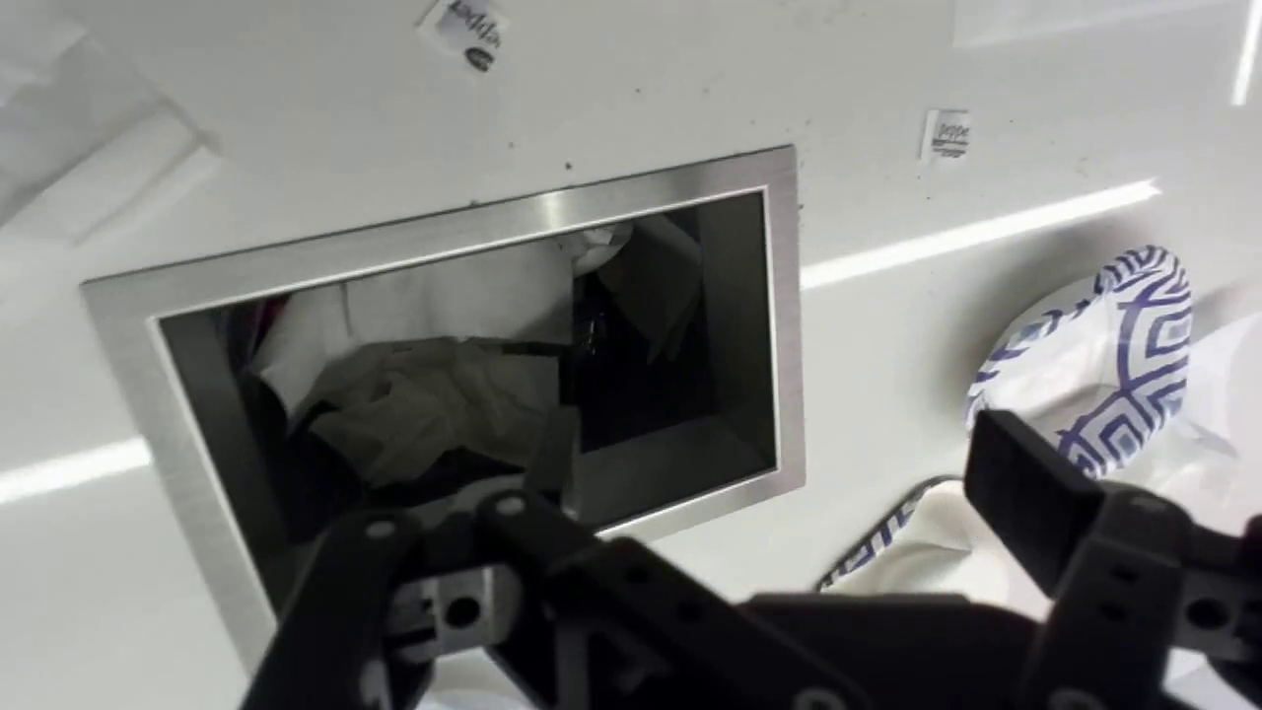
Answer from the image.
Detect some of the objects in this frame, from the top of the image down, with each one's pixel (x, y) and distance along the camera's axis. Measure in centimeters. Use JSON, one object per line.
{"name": "white paper sheet", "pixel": [85, 139], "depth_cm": 23.6}
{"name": "white paper sheet", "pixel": [655, 280], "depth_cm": 62.3}
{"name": "white paper sheet", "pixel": [524, 292], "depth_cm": 50.6}
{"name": "blue patterned paper bowl", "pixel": [1098, 365], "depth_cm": 42.7}
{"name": "crumpled white napkin", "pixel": [401, 406], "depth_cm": 52.3}

